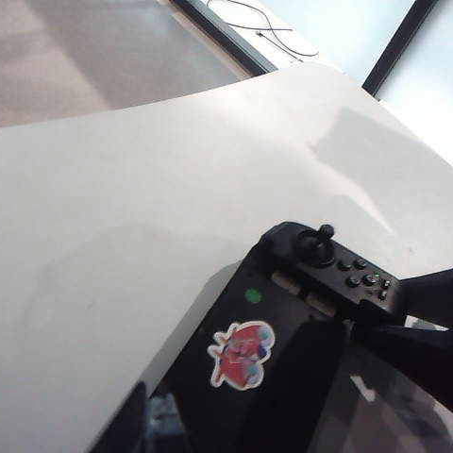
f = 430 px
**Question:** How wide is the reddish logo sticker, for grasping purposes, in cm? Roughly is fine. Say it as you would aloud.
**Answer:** four centimetres

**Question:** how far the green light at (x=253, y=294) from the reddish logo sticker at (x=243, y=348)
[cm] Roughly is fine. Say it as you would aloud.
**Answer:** four centimetres

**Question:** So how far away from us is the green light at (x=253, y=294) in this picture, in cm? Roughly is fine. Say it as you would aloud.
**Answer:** twenty-eight centimetres

